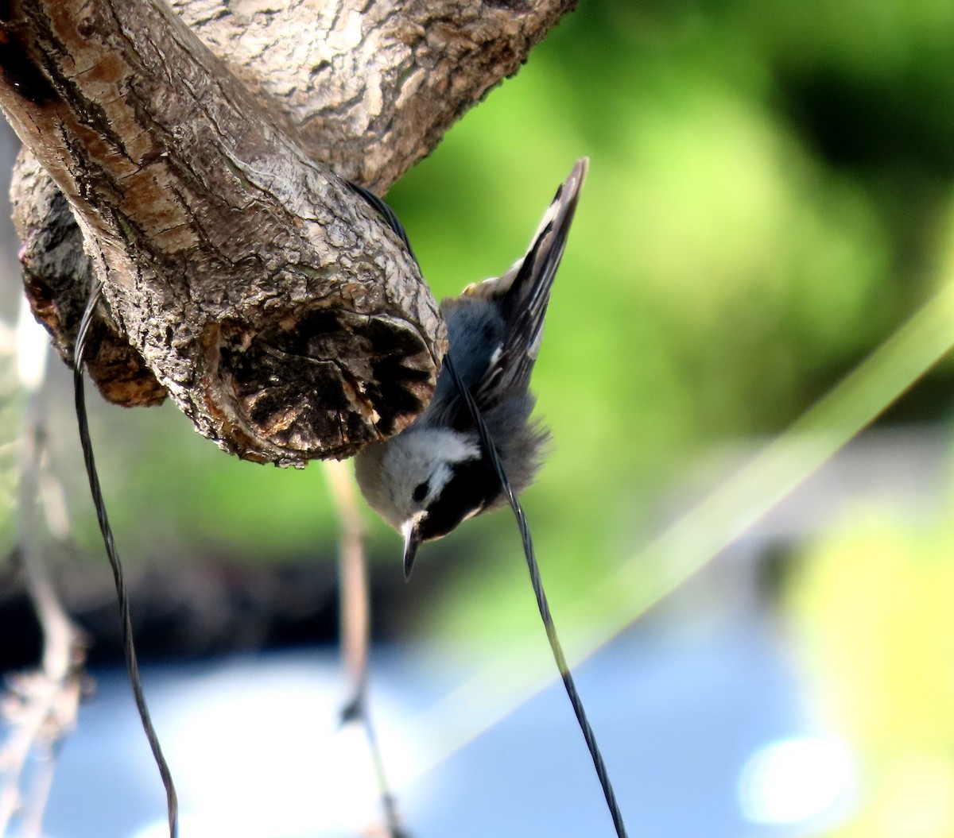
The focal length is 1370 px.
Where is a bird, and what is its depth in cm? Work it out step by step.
Pixel: (498, 386)
Edge pixels: (406, 577), (583, 157)
Size in the image = √((583 − 406)² + (577 − 157)²) = 456 px
Actual size ≈ 12.5 cm
Distance from the camera = focal length × actual size ÷ size in the image = 1370 × 12.5 ÷ 456 = 37.6 cm
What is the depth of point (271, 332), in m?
0.290
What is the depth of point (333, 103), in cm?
33.5
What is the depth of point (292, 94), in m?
0.331
